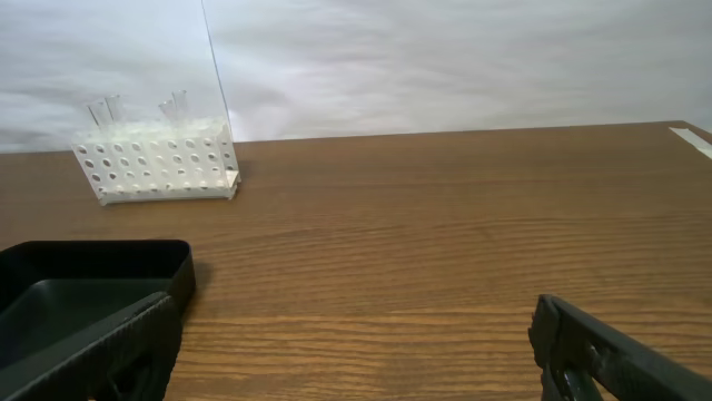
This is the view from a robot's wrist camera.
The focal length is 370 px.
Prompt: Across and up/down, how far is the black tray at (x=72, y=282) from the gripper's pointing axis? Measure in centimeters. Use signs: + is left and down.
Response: (27.8, 16.0)

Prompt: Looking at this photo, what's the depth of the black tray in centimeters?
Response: 35.2

